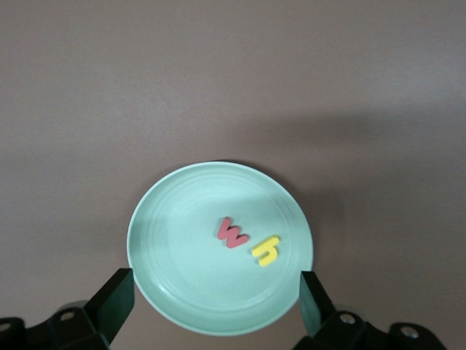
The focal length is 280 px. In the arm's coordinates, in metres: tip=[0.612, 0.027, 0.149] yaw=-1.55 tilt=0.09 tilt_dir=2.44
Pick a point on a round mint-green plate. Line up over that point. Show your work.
Round mint-green plate: pixel (211, 287)
Going straight down, the gripper lands at: (234, 212)
Error right in the image: about -0.029 m
Error up in the image: about -0.092 m
Image right, in the arm's axes = (cos(yaw), sin(yaw)) = (cos(-1.55), sin(-1.55)) = (0.021, -1.000)
Image up, in the arm's axes = (-sin(yaw), cos(yaw)) = (1.000, 0.021)
Move = error right * image right + error up * image up = -0.029 * (0.021, -1.000) + (-0.092) * (1.000, 0.021) = (-0.093, 0.027) m
New position = tip + move = (0.612, 0.027) + (-0.093, 0.027) = (0.519, 0.054) m
Distance to move = sqrt((-0.093)^2 + 0.027^2) = 0.097 m
Lined up before moving (within 0.02 m)? 0.097 >= 0.02, so no
